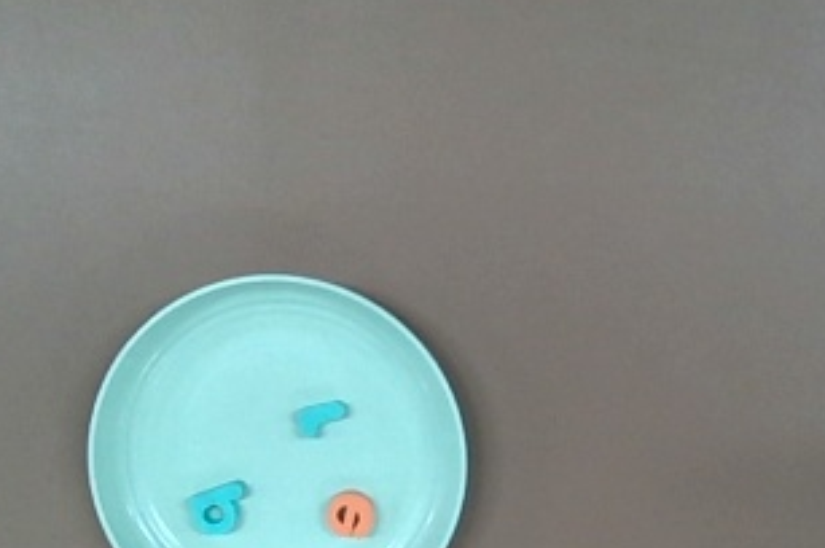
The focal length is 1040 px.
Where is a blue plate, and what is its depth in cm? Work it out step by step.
Location: (267, 398)
Edge pixels: (90, 459), (466, 459)
Apparent size = 466 - 90 = 376 px
Physical size ≈ 19.9 cm
Depth = focal length × physical size / apparent size = 1040 × 19.9 / 376 = 55.0 cm
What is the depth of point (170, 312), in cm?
53.4
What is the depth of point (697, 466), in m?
0.57
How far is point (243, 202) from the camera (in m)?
0.55
